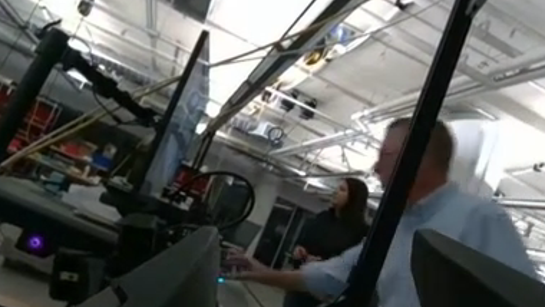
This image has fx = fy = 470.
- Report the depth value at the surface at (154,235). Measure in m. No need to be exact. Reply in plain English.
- The surface at (154,235) is at a depth of 0.61 m.
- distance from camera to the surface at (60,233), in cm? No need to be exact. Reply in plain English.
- The distance from the camera to the surface at (60,233) is 122 cm.
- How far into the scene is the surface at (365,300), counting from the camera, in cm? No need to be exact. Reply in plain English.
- The distance from the camera to the surface at (365,300) is 86 cm.
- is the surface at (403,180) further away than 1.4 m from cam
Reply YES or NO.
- NO
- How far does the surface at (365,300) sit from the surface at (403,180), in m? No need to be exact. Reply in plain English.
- Measured in 3D, the distance from the surface at (403,180) to the surface at (365,300) is 0.24 m.
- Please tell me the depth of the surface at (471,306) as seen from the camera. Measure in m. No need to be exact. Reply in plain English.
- The depth of the surface at (471,306) is 0.08 m.
